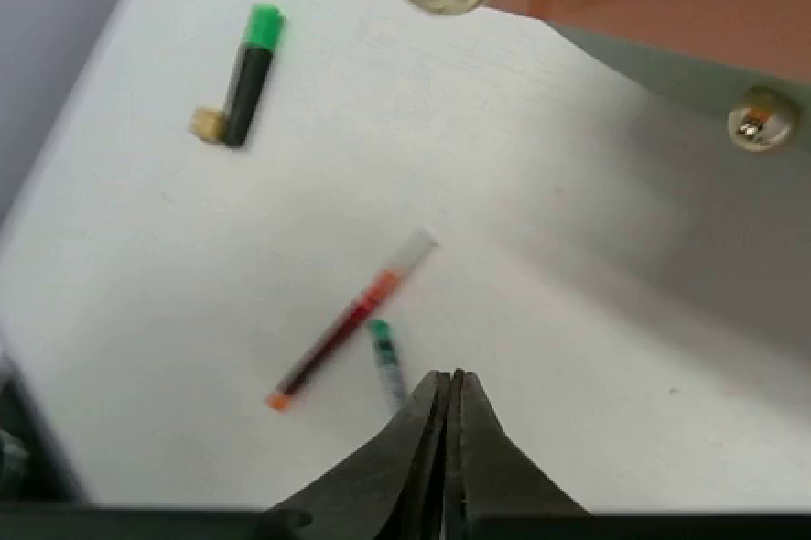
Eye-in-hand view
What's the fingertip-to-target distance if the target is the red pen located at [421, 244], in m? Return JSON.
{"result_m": 0.252}

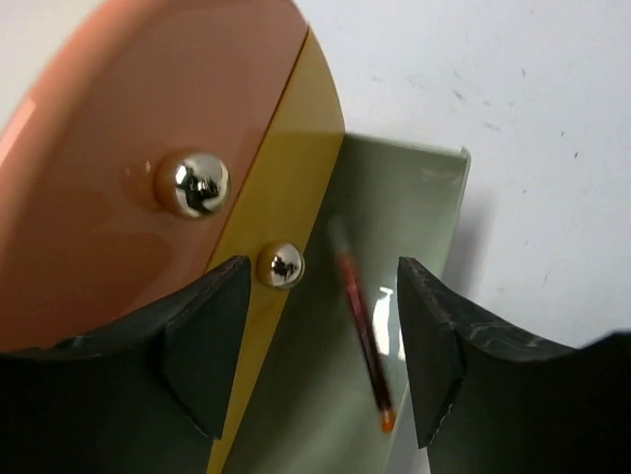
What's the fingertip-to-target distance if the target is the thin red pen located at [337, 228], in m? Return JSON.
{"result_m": 0.156}

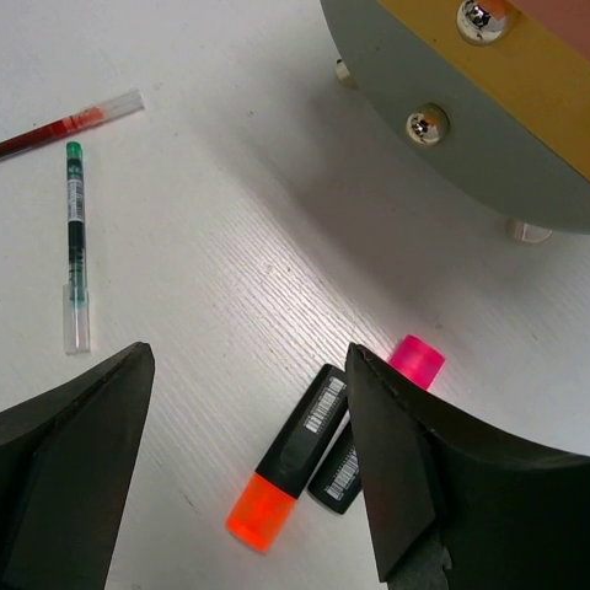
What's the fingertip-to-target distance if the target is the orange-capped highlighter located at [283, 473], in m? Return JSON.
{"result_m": 0.132}

